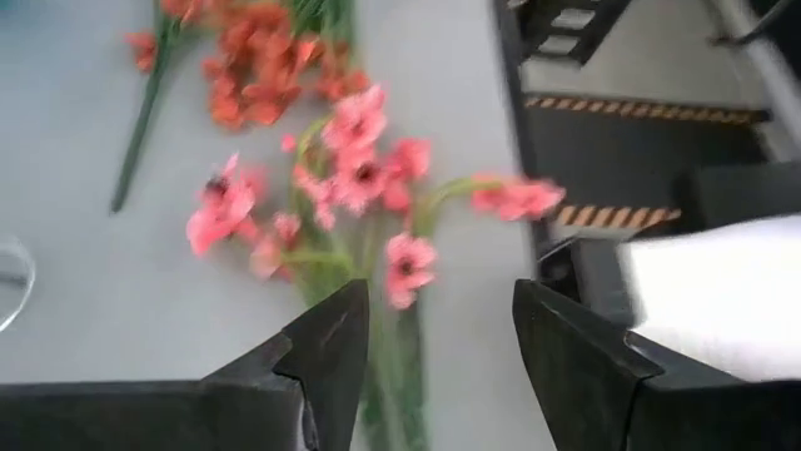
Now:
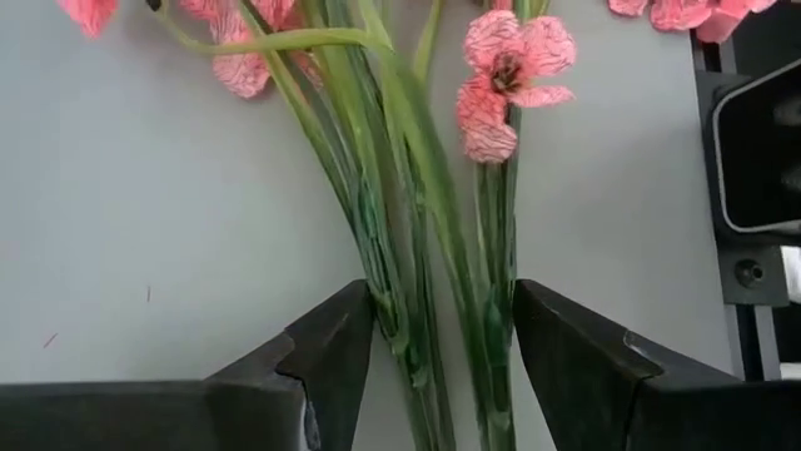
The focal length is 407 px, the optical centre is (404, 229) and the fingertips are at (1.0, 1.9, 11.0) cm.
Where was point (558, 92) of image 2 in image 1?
[430, 275]
